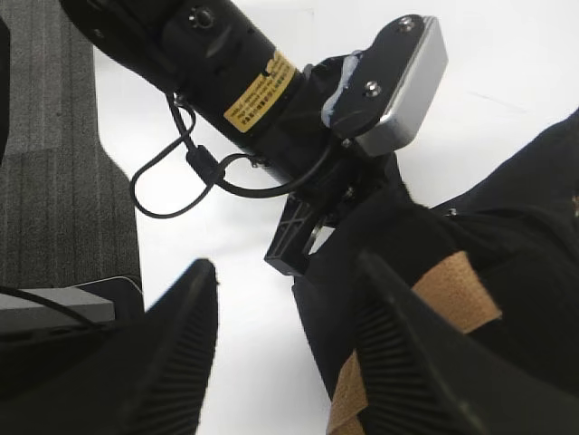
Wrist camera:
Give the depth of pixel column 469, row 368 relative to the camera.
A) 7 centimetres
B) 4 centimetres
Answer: A
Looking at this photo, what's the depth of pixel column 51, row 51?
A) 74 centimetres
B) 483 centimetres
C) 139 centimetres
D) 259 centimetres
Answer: C
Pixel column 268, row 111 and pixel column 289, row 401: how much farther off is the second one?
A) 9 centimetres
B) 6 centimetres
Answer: A
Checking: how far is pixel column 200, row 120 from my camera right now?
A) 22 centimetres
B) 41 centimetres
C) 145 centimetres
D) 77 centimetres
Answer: B
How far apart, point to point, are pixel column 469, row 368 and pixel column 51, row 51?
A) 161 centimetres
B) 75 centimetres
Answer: A
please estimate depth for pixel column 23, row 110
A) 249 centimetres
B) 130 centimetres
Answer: B
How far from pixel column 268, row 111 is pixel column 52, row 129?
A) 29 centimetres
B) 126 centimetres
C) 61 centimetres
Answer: B
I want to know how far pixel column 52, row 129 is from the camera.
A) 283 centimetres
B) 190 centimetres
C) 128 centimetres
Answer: C
